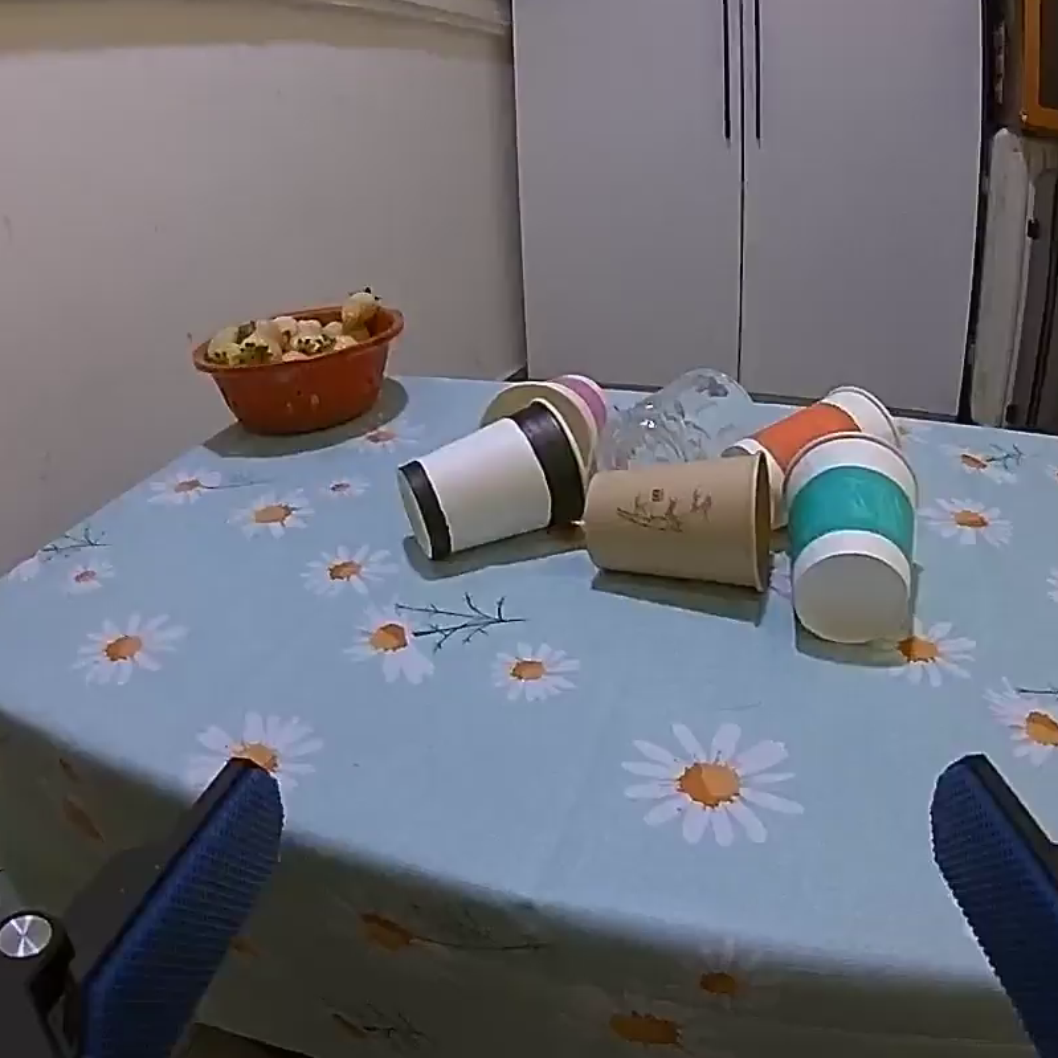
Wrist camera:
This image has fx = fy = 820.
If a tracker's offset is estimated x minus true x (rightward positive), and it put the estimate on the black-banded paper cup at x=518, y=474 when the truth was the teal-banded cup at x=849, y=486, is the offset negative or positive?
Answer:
negative
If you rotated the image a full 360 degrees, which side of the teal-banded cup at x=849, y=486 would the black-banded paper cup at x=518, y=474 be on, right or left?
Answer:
left
